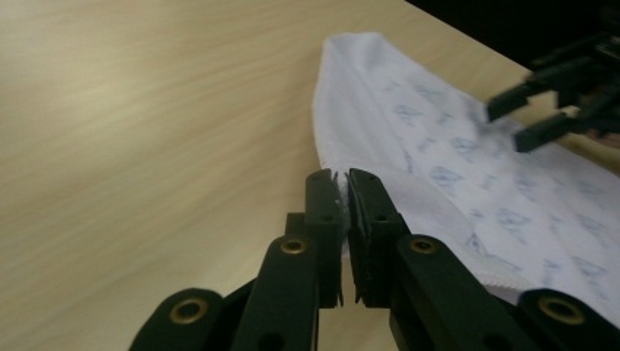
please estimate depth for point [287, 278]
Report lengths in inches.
2.5 inches or so.
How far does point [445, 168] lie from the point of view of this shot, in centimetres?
That's 26.8 centimetres.
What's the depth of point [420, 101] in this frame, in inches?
Approximately 12.6 inches.
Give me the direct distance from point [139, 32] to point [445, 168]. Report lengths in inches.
Around 11.6 inches, point to point.
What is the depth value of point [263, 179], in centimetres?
Approximately 21.5 centimetres.
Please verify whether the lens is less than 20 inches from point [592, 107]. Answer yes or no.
yes
